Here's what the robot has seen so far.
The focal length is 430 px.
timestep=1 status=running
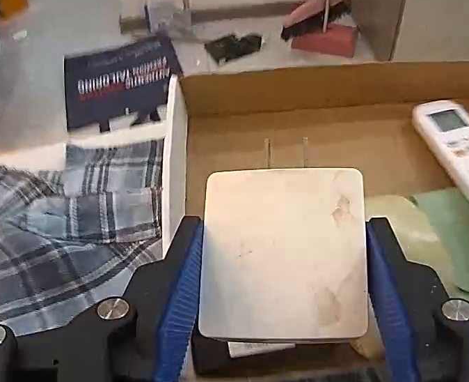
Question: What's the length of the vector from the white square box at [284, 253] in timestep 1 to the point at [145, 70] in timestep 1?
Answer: ~1.457 meters.

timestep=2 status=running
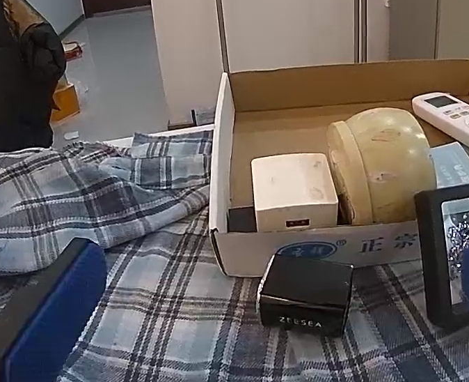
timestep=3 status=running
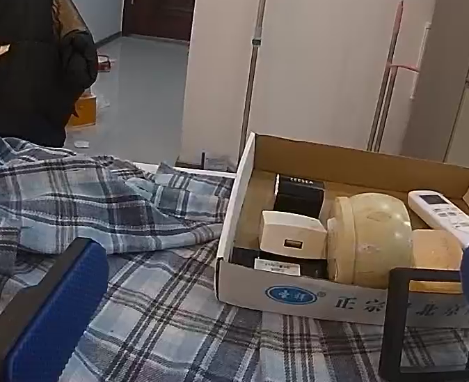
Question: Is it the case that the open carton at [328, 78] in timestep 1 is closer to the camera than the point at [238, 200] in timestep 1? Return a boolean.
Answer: False

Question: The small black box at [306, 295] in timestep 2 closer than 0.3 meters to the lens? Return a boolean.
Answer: True

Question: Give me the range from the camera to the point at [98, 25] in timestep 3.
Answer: ~3.592 meters.

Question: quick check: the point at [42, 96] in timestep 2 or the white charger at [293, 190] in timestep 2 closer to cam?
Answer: The white charger at [293, 190] in timestep 2.

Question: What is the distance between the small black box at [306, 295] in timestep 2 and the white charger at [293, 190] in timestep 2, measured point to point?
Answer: ~0.064 meters.

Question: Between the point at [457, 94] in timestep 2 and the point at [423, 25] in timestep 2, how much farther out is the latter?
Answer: ~0.865 meters.

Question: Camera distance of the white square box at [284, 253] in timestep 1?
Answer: ~0.114 meters.

